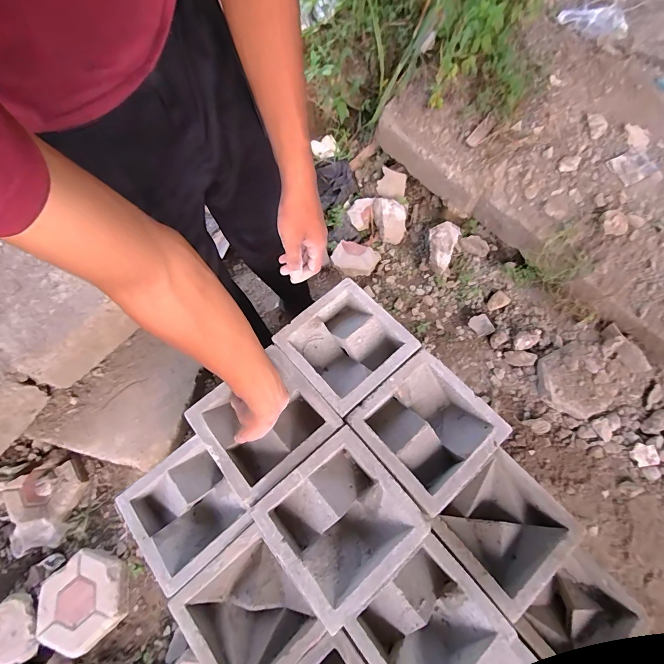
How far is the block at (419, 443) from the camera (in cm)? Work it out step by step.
Endpoints: (382, 384), (474, 477)
True size ≈ 23.2 cm
Size in the image = √((474 - 382)² + (477 - 384)²) = 131 px
Focal length ≈ 350 px
Depth = focal length × true size / size in the image = 350 × 23.2 / 131 = 62.0 cm
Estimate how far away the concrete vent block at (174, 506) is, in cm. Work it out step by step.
Endpoints: (139, 551), (228, 481)
True size ≈ 21.0 cm
Size in the image = √((228 - 139)² + (551 - 481)²) = 113 px
Depth = focal length × true size / size in the image = 350 × 21.0 / 113 = 65.0 cm
